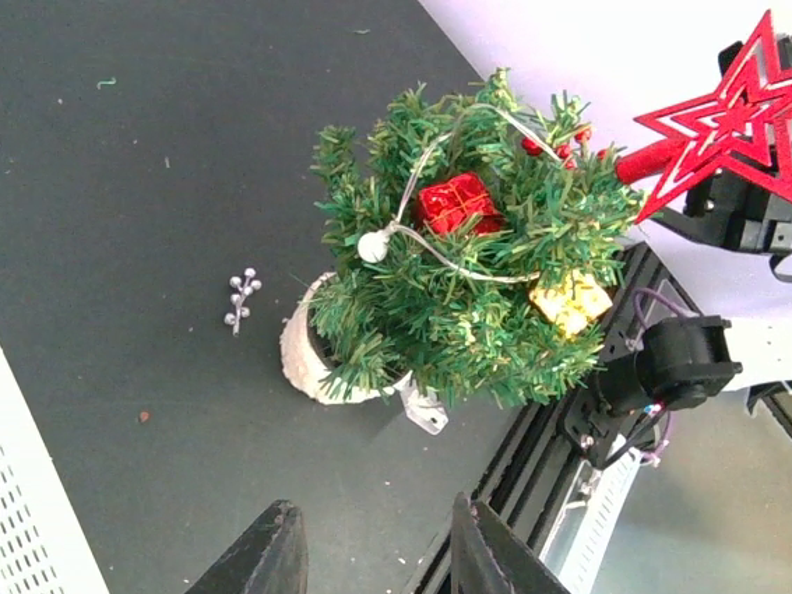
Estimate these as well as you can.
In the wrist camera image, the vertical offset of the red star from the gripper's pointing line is six centimetres up.
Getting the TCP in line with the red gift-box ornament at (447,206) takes three centimetres to the right and one centimetre up.
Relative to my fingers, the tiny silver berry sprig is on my left.
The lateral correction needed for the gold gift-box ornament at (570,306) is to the right.
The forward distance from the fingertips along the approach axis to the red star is fifteen centimetres.
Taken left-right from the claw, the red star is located thirteen centimetres to the right.
